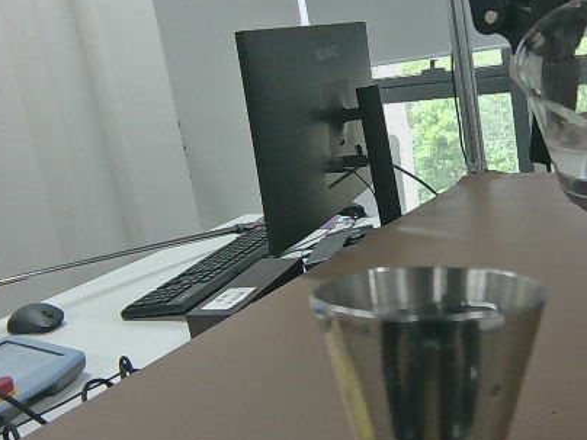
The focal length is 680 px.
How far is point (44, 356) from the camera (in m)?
0.99
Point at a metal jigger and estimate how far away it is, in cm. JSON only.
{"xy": [430, 344], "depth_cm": 11.3}
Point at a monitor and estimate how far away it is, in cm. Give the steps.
Position in the image: (317, 127)
Edges: (301, 26), (332, 215)
Apparent span = √((332 − 301)² + (215 − 26)²) = 192 px
Actual span ≈ 31.4 cm
Depth = focal length × actual span ÷ apparent span = 680 × 31.4 ÷ 192 = 111.2 cm
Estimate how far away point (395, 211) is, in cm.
119.2
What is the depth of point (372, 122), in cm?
115.2
